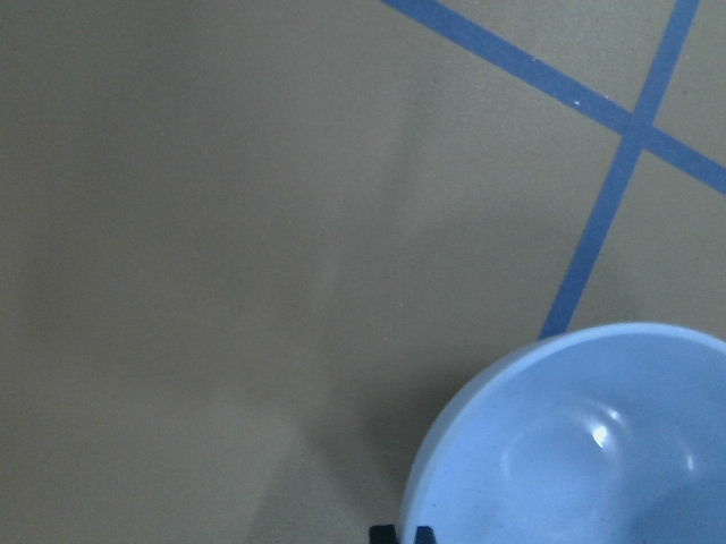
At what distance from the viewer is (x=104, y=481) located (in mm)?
179

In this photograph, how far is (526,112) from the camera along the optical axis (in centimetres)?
19.9

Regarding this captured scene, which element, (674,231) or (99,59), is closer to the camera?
(99,59)

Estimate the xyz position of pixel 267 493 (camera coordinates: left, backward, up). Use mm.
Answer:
(35, -190, -79)

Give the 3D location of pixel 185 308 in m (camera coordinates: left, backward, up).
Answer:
(0.061, -0.180, -0.012)

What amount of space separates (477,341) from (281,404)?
77 millimetres

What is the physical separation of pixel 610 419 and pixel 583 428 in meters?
0.011

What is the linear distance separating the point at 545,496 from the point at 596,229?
0.343ft

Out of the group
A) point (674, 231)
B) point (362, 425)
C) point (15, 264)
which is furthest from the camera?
point (674, 231)

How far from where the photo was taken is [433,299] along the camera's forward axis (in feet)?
0.647

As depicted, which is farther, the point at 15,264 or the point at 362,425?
the point at 362,425

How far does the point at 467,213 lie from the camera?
0.197 meters

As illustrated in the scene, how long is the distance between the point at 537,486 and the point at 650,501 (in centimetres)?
4.3

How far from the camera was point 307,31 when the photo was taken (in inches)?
7.15

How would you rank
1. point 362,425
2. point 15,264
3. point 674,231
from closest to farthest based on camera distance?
point 15,264 < point 362,425 < point 674,231

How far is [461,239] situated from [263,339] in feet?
0.266

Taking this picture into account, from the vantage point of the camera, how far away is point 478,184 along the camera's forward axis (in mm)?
197

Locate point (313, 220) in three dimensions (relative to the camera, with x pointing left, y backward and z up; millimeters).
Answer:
(17, -187, 19)

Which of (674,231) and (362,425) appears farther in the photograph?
(674,231)

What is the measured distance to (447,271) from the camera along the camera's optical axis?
0.648 feet

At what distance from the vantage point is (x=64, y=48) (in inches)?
6.60

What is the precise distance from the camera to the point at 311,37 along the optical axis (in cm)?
18.2

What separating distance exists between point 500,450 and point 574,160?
0.114 meters
